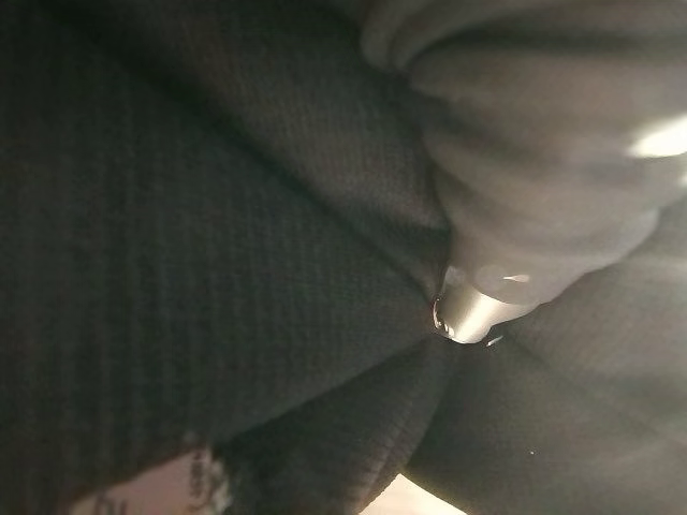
Measure the straight-line distance from the surface at 173,358 to the surface at 590,98. Answer in inches.
4.3
Measure the straight-line distance from the surface at 176,474 to the surface at 186,336. Answer in inches.
1.2
Measure the straight-line distance from the surface at 512,45 to the surface at 491,87. Answer in inches.
0.4
Determine whether the surface at 46,456 is positioned farther from the camera than the surface at 512,45.
No.
What is the depth value of the surface at 176,474 (inches)?
3.0
